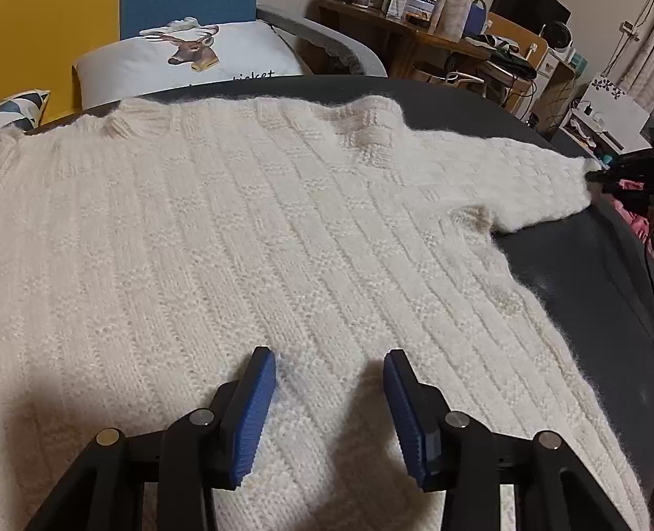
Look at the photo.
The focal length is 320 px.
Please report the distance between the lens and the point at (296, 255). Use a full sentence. From where the picture was taken, the point at (296, 255) is about 6in away.
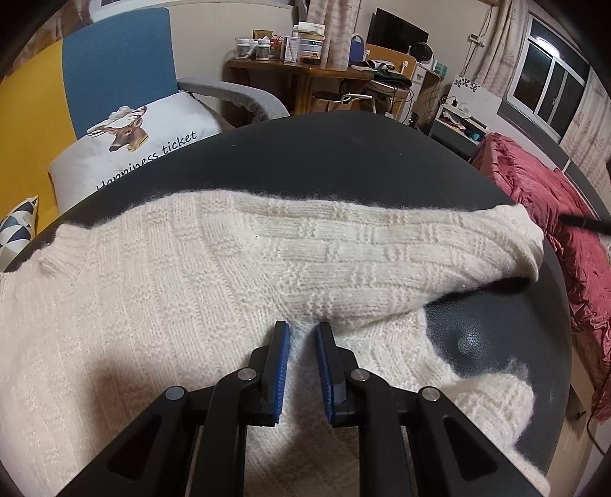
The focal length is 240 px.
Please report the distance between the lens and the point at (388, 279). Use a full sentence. From where the picture was taken, the point at (388, 279) is about 5in away.
